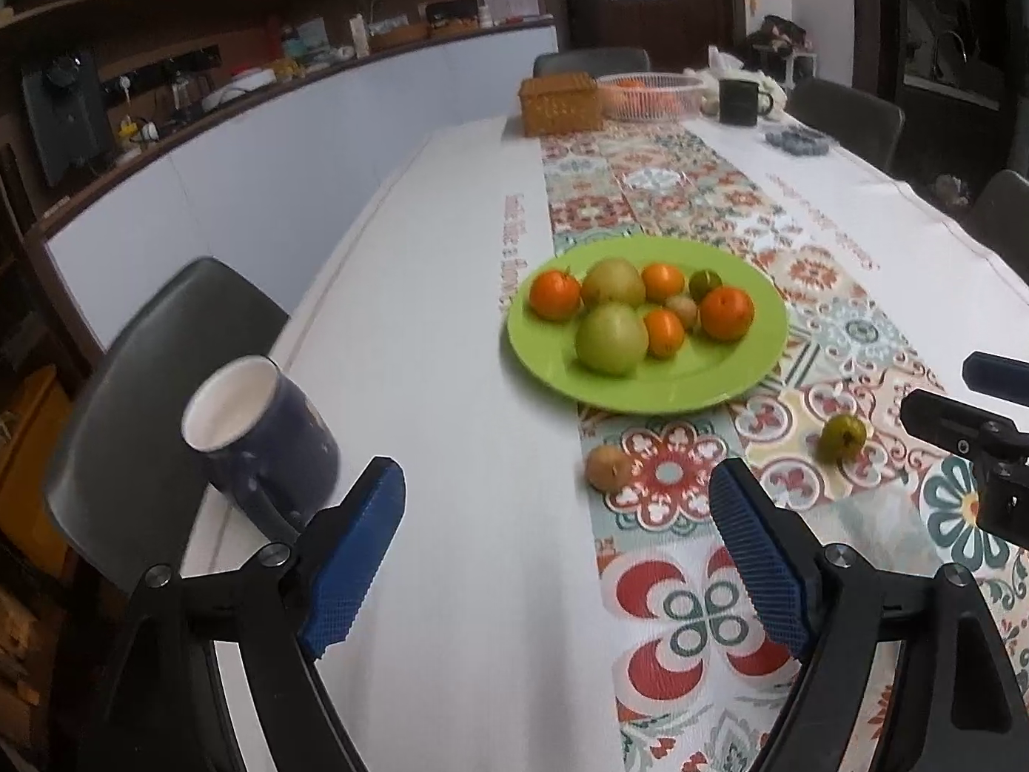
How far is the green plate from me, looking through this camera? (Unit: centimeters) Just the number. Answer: 28.4
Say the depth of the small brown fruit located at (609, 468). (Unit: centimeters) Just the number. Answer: 24.0
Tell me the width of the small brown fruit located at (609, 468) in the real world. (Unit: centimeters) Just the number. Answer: 2.7
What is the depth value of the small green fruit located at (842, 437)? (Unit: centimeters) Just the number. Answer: 22.9
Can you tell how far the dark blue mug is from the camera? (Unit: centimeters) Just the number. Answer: 21.1
